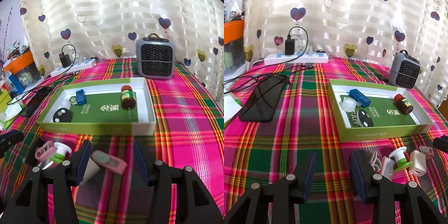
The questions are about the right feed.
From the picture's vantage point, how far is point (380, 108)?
0.900 ft

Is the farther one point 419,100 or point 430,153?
point 419,100

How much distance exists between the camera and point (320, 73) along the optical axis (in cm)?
36.1

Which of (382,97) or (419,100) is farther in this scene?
(419,100)

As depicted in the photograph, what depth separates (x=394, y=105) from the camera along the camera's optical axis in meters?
0.298

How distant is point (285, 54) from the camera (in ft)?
1.341

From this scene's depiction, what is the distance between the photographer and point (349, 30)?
458mm

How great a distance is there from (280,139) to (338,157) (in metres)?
0.094

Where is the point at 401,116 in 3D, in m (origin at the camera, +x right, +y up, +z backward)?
(0.164, -0.008, -0.269)

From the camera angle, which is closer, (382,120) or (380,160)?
(380,160)

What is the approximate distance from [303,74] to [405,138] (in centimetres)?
31.8

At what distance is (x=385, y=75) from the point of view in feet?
1.591

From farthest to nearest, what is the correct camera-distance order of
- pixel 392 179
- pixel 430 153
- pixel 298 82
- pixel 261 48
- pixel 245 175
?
1. pixel 261 48
2. pixel 298 82
3. pixel 430 153
4. pixel 392 179
5. pixel 245 175

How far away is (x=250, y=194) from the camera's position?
0.154ft

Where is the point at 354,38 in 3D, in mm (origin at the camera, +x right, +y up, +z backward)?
(86, 348, -484)

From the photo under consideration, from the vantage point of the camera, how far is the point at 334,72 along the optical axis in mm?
393

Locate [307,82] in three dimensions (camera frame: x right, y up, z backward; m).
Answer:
(-0.074, 0.077, -0.303)

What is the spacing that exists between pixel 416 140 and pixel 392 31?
569 mm

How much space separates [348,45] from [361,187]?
576 mm

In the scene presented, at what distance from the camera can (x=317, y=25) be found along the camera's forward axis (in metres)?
0.414

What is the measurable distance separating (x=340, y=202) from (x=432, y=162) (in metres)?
0.212

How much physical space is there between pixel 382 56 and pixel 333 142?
58.3 centimetres

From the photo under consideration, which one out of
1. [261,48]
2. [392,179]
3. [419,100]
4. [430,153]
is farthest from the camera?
[261,48]
